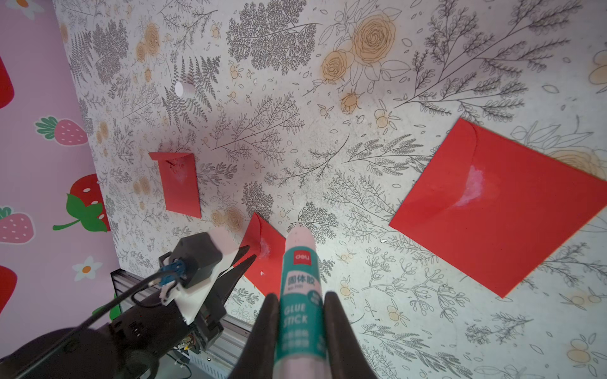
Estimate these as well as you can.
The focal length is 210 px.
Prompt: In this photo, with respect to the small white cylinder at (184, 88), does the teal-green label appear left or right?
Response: right

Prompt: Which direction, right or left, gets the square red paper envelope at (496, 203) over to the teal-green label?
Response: left

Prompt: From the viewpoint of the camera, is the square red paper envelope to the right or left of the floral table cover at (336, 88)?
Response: right

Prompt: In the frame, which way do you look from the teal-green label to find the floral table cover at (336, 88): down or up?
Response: up

